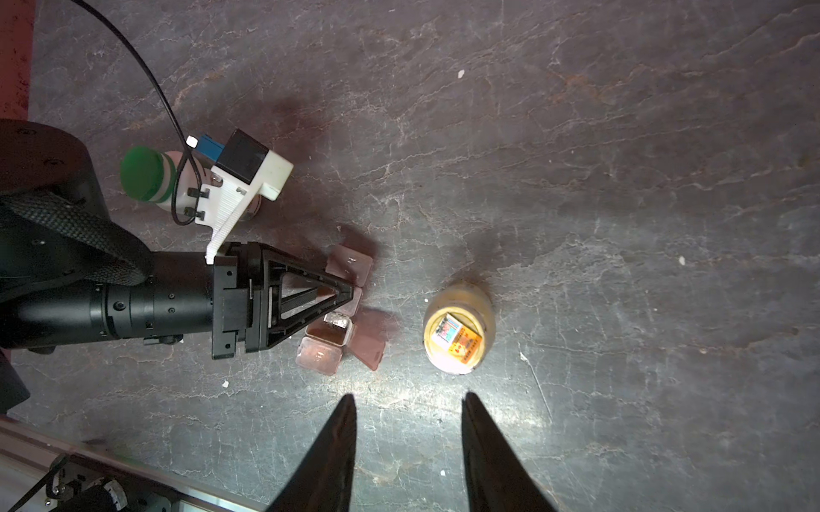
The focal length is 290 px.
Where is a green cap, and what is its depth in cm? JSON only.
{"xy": [141, 167], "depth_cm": 22.6}
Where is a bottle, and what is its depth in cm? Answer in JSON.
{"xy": [459, 318], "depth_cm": 17.3}
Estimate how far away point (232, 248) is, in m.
0.217
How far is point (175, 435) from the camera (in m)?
0.349
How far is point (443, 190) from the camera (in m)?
0.272
